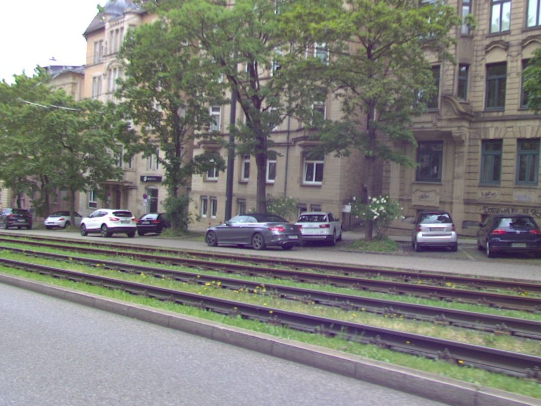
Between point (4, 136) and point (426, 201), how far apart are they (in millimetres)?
33979

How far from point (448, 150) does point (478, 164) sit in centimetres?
161

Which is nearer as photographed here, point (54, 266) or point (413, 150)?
point (54, 266)

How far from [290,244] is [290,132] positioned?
45.6ft

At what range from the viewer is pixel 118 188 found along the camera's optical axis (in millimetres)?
45038

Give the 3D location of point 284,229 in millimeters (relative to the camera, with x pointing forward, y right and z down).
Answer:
(18187, 528, 951)

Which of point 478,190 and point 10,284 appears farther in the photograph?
point 478,190

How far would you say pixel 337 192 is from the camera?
92.6 feet

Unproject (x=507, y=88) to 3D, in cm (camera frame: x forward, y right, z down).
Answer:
(2579, 1265, -592)

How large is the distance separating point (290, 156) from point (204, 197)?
346 inches

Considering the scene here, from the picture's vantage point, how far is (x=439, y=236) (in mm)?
18593

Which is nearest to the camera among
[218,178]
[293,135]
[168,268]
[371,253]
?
[168,268]

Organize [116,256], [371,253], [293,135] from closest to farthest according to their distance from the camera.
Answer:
1. [116,256]
2. [371,253]
3. [293,135]

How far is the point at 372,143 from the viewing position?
22.4 m

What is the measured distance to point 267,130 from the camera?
74.3ft

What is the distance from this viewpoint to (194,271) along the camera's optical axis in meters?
11.9

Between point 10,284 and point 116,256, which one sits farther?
point 116,256

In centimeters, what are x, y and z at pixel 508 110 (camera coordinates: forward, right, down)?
(2153, 1063, -398)

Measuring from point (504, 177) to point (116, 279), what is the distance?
2184 centimetres

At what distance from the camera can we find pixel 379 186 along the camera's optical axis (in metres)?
31.0

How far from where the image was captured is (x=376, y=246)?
19.1 m

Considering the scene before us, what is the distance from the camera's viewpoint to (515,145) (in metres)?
21.3

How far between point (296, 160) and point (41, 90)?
23.7 m
